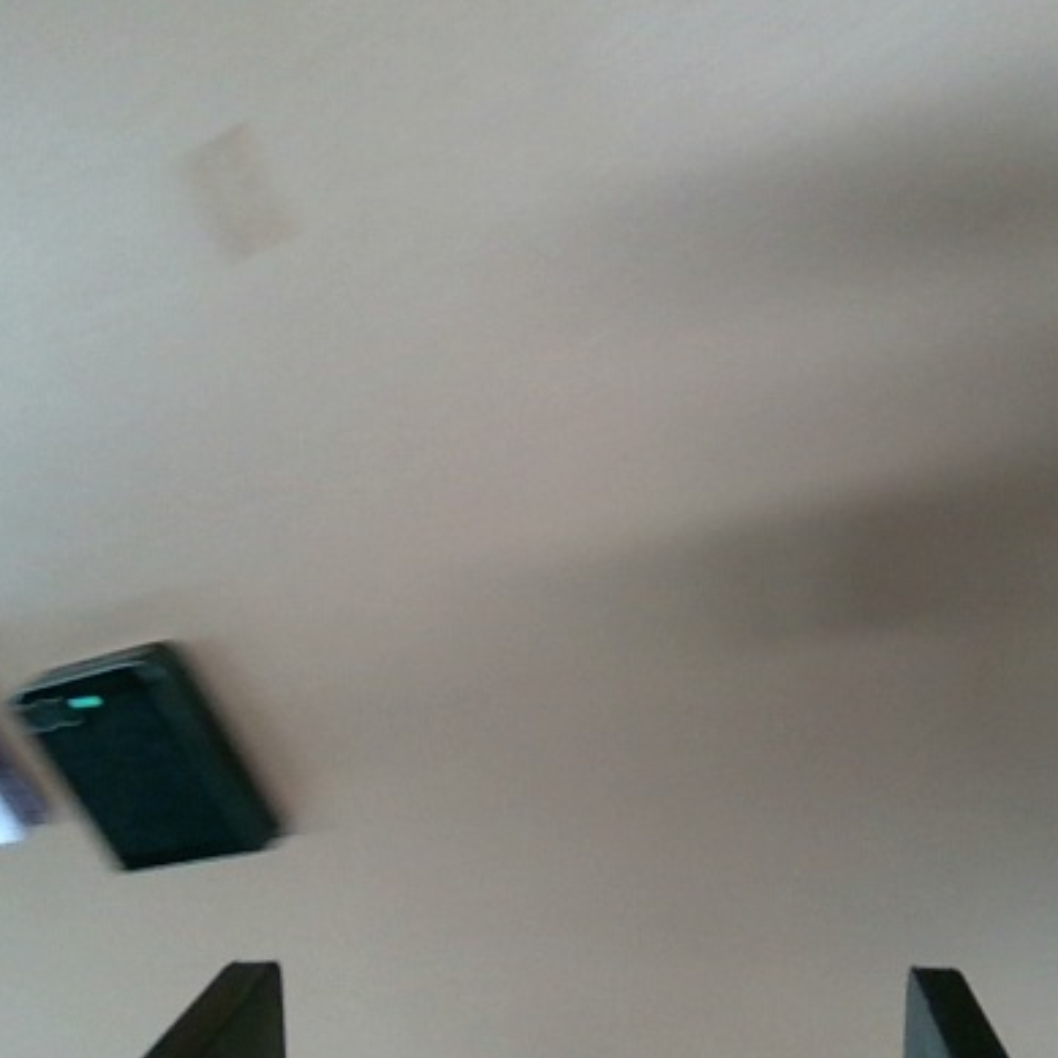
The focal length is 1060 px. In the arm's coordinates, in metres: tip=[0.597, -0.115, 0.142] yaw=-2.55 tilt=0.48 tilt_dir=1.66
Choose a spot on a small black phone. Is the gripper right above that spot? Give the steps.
Small black phone: pixel (145, 754)
Where the gripper would land: (758, 555)
Gap right in the picture ≈ -0.216 m
Gap up in the picture ≈ -0.095 m
Picture right, in the arm's axes = (cos(yaw), sin(yaw)) = (cos(-2.55), sin(-2.55)) = (-0.830, -0.558)
Picture up, in the arm's axes = (-sin(yaw), cos(yaw)) = (0.558, -0.830)
Move = gap right * picture right + gap up * picture up = -0.216 * (-0.830, -0.558) + (-0.095) * (0.558, -0.830) = (0.126, 0.199) m
Target = tip + move = (0.597, -0.115) + (0.126, 0.199) = (0.723, 0.084) m
Length of the move = sqrt(0.126^2 + 0.199^2) = 0.236 m
Lined up (within 0.02 m)? 0.236 >= 0.02, so no
